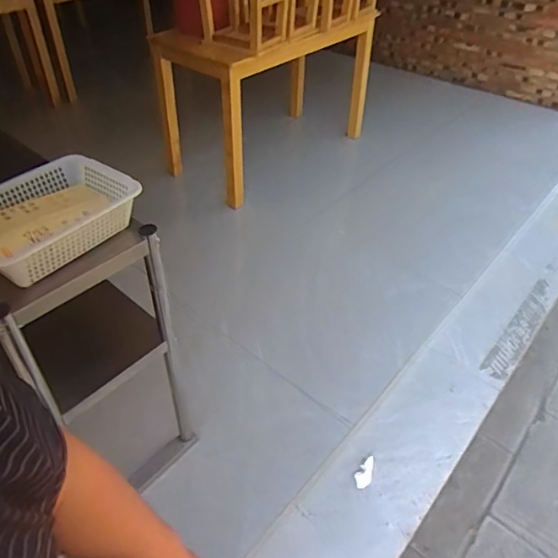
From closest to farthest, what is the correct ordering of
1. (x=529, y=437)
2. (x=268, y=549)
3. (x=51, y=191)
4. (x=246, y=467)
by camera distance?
(x=51, y=191), (x=268, y=549), (x=246, y=467), (x=529, y=437)

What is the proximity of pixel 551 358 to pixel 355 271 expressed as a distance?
3.132ft

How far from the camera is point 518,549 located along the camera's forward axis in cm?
160.2

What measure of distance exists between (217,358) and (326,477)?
0.66 m

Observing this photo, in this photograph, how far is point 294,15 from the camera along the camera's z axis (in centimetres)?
237.2

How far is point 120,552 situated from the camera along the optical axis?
495mm

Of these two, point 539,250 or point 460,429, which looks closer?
point 460,429

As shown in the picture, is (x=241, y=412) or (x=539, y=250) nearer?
(x=241, y=412)

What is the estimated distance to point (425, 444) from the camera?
170.5 centimetres

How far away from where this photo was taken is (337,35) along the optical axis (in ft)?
8.51

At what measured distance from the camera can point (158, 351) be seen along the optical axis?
3.864 ft

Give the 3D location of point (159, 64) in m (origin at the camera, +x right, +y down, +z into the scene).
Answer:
(-0.611, -1.100, 2.374)

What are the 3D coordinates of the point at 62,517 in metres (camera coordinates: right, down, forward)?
(-0.190, 0.208, 0.428)

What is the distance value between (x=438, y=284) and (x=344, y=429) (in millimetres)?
911

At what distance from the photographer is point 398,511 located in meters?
1.56

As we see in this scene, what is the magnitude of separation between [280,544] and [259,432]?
41.4 cm

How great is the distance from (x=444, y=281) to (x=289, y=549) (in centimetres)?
136.2

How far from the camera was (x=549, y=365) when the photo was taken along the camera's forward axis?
7.240 feet

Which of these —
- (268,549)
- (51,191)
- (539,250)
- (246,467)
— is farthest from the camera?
(539,250)

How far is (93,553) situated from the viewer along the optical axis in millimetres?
477

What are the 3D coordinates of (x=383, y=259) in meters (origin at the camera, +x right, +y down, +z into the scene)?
(0.530, -0.102, 2.457)

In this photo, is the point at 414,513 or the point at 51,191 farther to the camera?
the point at 414,513

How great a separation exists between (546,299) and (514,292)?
0.579 ft
